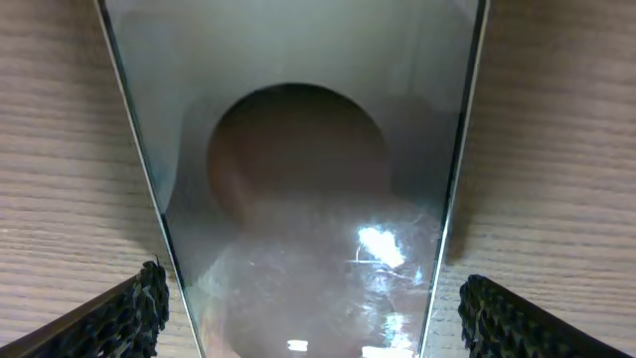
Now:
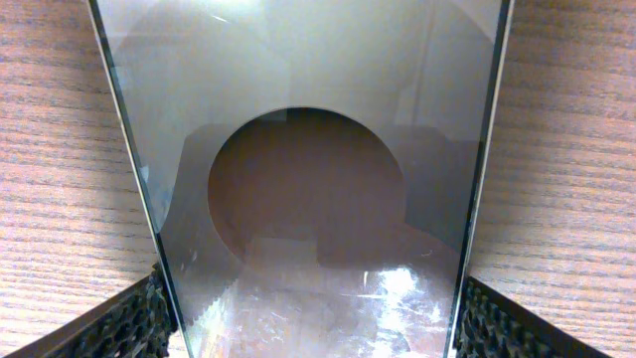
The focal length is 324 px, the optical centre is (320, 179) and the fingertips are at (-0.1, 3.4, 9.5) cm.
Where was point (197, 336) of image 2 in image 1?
[197, 298]
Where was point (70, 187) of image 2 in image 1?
[73, 159]
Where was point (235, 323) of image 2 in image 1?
[232, 287]
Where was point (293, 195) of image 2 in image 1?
[284, 166]
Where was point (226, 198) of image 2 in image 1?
[222, 174]
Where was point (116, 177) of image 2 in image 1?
[118, 150]
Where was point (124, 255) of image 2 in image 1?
[128, 224]
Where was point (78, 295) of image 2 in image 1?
[83, 262]
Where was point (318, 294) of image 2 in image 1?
[310, 259]
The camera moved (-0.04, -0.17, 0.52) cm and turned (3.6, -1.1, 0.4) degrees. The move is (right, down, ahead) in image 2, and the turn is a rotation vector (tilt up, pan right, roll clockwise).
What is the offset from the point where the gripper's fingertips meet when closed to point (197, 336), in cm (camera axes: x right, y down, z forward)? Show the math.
Same point in image 1: (197, 298)
Lens distortion: small
With the camera's turn undone = (197, 298) rotated by (-3.6, 1.1, -0.4) degrees = (202, 322)
Disparity in y = 322 - 336 = -14 px
Pixels from centre = 322 - 179 = 143 px
Depth = (focal length * move down - pixels from centre * move ahead) / disparity = (324 * (-0.17) - 143 * 0.52) / (-14) = (-55.08 - 74.36) / (-14) = -129.44 / (-14) = 9.2 cm
Right of the camera = (x - centre x) * depth / focal length = (197 - 320) * 9.2 / 324 = -3.5 cm
Down from the camera = (y - centre y) * depth / focal length = (336 - 179) * 9.2 / 324 = 4.5 cm
From the fingertips = (right, down, depth) - fingertips = (-3.5, 4.5, 9.2) - (-0.1, 3.4, 9.5) = (-3.4, 1.1, -0.3) cm
Is that point where the fingertips would close? maybe
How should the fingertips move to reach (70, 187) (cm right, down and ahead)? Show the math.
Same point in image 1: (73, 159)
Lens distortion: small
With the camera's turn undone = (73, 159) rotated by (-3.6, 1.1, -0.4) degrees = (83, 181)
Disparity in x = 83 - 70 = 13 px
Pixels from centre = 83 - 320 = -237 px
Depth = (focal length * move right - pixels from centre * move ahead) / disparity = (324 * (-0.04) - (-237) * 0.52) / 13 = (-12.96 - (-123.24)) / 13 = 110.28 / 13 = 8.5 cm
Right of the camera = (x - centre x) * depth / focal length = (70 - 320) * 8.5 / 324 = -6.6 cm
Down from the camera = (y - centre y) * depth / focal length = (187 - 179) * 8.5 / 324 = 0.2 cm
From the fingertips = (right, down, depth) - fingertips = (-6.6, 0.2, 8.5) - (-0.1, 3.4, 9.5) = (-6.5, -3.2, -1.0) cm
Is that point where the fingertips would close? no
